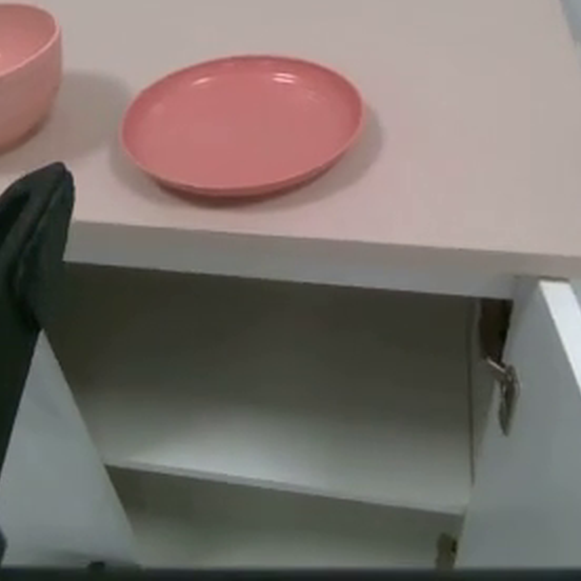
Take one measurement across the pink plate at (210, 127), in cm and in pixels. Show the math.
Actual span ≈ 16.9 cm
Opposite edges: (122, 133), (364, 117)
Span in the image = √((364 - 122)² + (133 - 117)²) = 243 px
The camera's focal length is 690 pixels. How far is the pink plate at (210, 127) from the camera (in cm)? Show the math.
Distance from the camera = focal length × actual span / span in the image = 690 × 16.9 / 243 = 48.0 cm
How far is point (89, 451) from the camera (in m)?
0.680
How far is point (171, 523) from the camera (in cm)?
93.0
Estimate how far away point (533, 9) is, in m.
0.614
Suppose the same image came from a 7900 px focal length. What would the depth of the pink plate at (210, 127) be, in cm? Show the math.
Distance from the camera = focal length × actual span / span in the image = 7900 × 16.9 / 243 = 549.4 cm
